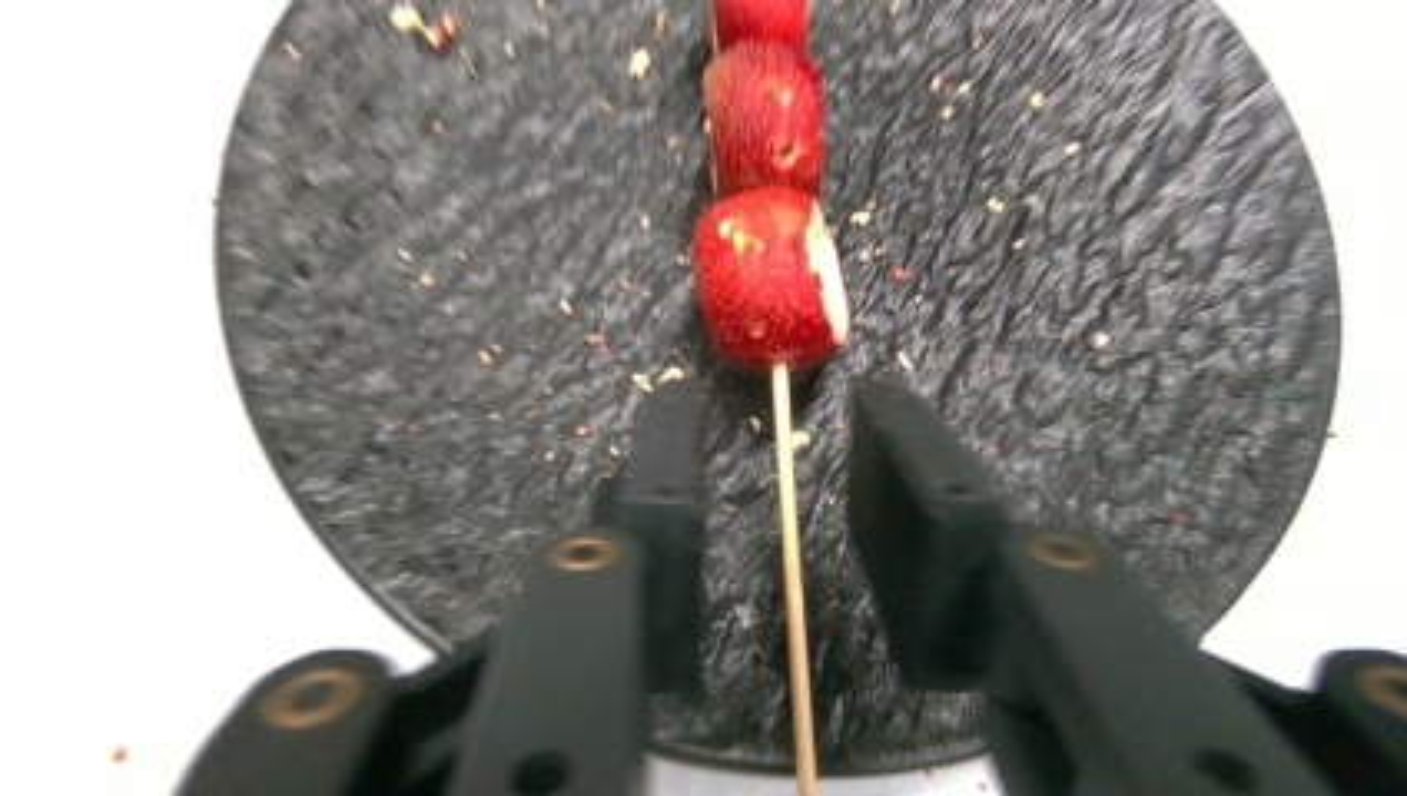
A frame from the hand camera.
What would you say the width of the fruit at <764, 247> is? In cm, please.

approximately 2 cm

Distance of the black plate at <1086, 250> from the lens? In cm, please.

approximately 15 cm

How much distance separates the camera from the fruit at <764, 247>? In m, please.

approximately 0.09 m

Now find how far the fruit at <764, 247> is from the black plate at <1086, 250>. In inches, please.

approximately 3 in

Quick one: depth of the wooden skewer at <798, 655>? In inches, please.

approximately 4 in

